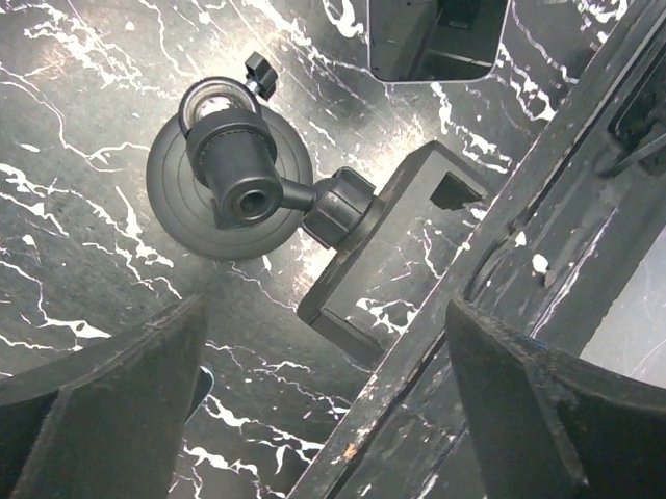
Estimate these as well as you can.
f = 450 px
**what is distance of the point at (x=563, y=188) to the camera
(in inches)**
15.4 in

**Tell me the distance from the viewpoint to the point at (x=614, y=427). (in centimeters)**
6.2 cm

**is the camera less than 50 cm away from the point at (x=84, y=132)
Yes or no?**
yes

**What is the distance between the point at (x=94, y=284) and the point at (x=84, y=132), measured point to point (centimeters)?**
10.1 cm

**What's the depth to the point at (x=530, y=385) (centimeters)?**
8.8 cm

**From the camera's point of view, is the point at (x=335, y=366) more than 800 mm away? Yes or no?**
no

